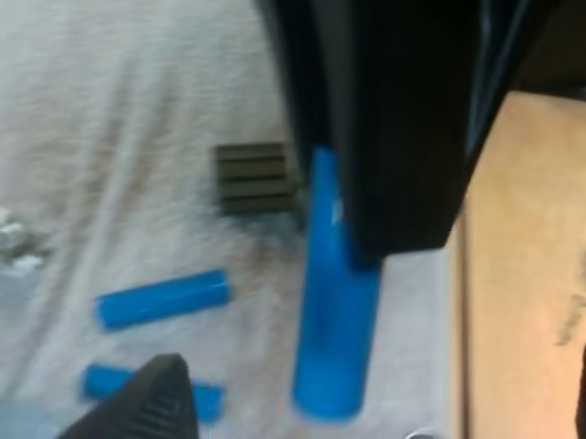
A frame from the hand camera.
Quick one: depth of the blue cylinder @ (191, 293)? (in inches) Looks like 13.1 inches.
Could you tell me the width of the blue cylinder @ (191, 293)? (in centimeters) Looks like 1.7 centimeters.
